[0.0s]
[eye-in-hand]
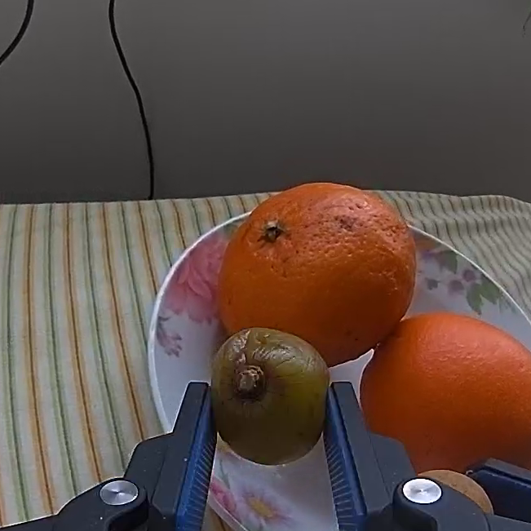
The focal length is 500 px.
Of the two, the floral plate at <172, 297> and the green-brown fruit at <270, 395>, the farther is the floral plate.
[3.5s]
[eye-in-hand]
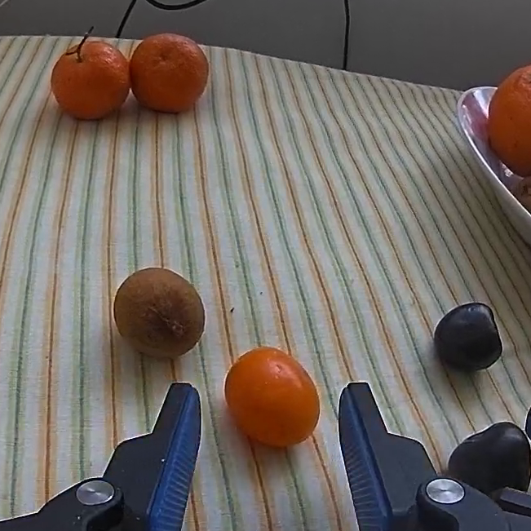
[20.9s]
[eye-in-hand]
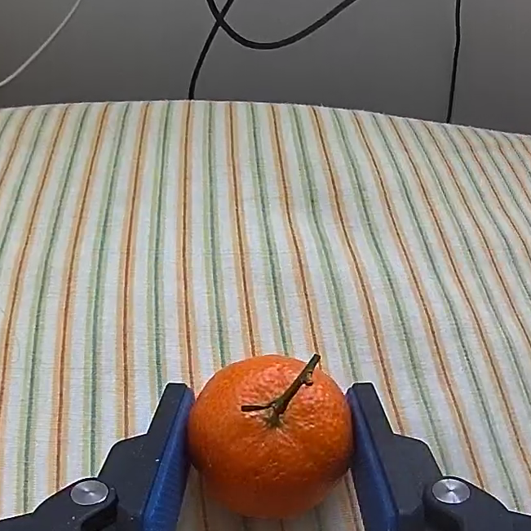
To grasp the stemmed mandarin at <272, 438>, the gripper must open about 3.5 cm.
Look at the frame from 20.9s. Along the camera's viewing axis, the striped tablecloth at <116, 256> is 15.6 cm out.
